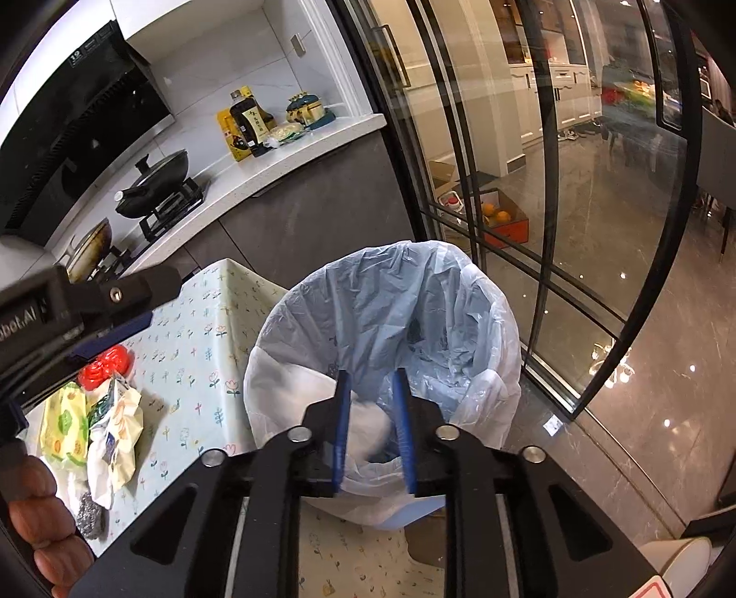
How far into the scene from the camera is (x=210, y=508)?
1.80 inches

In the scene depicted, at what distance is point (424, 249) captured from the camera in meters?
0.290

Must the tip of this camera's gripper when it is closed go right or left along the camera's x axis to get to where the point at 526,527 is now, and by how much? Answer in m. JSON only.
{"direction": "right", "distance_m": 0.037}

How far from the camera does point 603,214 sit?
352mm

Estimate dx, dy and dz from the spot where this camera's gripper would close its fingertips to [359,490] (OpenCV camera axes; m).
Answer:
(-0.008, 0.082, 0.031)

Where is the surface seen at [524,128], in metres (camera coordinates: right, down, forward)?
(0.282, -0.331, 0.386)

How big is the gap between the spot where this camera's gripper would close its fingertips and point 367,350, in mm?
300

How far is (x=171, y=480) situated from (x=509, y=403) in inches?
13.24

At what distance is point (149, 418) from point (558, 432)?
102.1cm

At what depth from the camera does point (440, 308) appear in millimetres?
338

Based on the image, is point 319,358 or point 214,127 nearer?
point 319,358

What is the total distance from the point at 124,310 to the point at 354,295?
0.295m

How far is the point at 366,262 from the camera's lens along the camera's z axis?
1.095ft

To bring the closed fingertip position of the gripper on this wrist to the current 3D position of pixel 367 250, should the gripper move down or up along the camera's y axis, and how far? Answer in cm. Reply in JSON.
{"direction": "up", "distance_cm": 10.5}

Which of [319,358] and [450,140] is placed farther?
[450,140]

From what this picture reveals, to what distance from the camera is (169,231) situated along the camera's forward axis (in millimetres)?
633

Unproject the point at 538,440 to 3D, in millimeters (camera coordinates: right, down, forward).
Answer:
(532, 414, 715)

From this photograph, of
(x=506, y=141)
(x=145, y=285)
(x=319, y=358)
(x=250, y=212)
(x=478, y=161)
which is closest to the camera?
(x=145, y=285)

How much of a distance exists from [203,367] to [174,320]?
0.591 ft

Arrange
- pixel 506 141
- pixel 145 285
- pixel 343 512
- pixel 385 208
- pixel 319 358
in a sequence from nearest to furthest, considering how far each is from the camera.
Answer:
1. pixel 145 285
2. pixel 343 512
3. pixel 319 358
4. pixel 506 141
5. pixel 385 208

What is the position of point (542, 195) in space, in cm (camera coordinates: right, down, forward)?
(34.1, -22.5, 45.8)

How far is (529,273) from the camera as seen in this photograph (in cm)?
62.8

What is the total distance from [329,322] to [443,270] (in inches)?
6.59

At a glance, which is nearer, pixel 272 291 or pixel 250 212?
pixel 272 291

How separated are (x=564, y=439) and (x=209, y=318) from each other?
985 millimetres

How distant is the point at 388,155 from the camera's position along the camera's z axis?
754 millimetres

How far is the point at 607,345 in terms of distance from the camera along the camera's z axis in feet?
1.548
